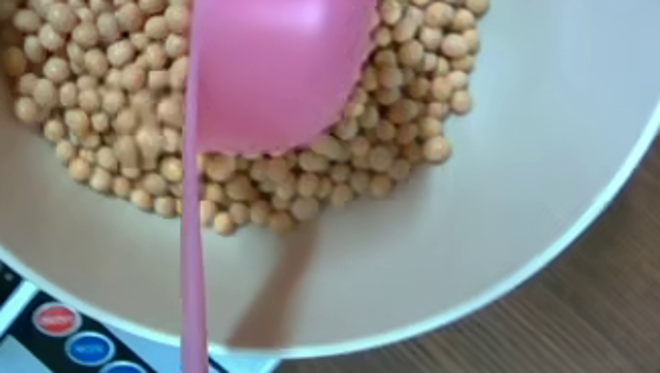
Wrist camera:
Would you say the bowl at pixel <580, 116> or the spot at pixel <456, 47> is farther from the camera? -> spot at pixel <456, 47>
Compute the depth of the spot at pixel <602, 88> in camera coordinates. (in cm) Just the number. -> 15.2
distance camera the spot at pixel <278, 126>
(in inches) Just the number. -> 4.9
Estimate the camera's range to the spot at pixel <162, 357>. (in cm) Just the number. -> 20.2
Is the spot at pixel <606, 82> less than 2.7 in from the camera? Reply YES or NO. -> NO
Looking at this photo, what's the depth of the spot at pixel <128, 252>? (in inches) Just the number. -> 5.9
